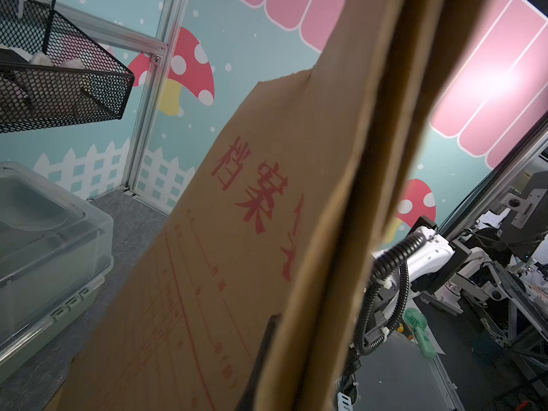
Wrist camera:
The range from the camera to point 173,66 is 692 mm.
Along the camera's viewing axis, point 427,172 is 672 mm out.
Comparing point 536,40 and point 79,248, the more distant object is point 536,40.
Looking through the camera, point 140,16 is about 568 mm away.
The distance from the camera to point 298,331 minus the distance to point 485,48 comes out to -471 mm.
